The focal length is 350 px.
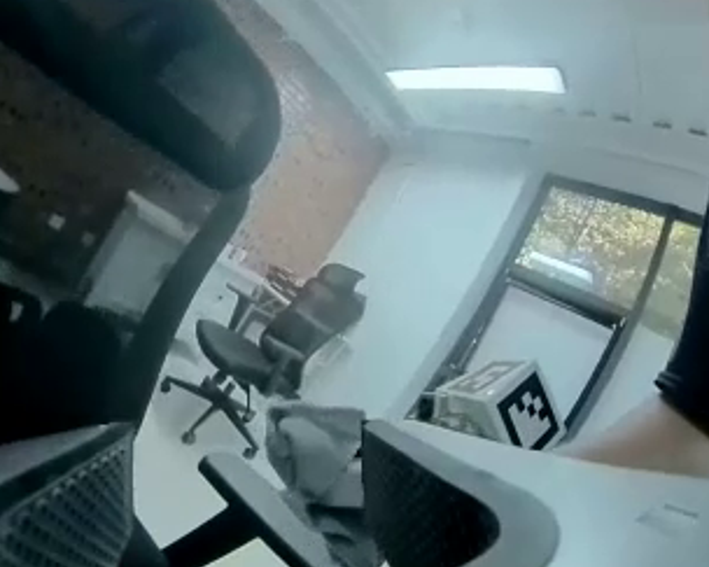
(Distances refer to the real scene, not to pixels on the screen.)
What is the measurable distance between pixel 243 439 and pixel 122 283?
1.750 metres

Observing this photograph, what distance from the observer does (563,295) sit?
2.440 metres

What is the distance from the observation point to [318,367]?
2853 millimetres

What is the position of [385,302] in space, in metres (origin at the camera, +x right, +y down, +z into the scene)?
(0.250, 0.148, 2.851)

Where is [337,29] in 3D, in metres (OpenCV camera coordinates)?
(-0.043, -2.016, 2.447)

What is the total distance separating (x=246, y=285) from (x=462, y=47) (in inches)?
90.26

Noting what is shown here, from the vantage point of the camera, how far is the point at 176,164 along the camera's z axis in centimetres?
37.1

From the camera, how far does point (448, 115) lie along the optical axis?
9.913 feet

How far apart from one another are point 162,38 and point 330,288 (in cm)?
188.8

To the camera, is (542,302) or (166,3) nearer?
(166,3)

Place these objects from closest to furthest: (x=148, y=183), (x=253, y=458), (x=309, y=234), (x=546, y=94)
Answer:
(x=148, y=183) < (x=253, y=458) < (x=546, y=94) < (x=309, y=234)

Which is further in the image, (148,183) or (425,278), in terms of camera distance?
(425,278)

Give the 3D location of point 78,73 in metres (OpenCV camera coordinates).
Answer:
(-0.244, -0.197, 0.225)

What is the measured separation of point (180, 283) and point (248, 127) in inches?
9.55

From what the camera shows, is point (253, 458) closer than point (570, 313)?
Yes

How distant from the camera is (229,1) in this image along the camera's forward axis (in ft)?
6.352

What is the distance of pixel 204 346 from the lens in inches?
65.55

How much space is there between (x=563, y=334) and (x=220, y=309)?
233.6 centimetres

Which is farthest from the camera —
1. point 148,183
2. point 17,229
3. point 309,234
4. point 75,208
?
point 309,234

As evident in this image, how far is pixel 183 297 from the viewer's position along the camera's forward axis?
1.544 feet

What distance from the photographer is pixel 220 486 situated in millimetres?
414

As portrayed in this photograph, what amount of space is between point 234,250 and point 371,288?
1175 mm

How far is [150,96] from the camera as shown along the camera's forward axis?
0.292 meters
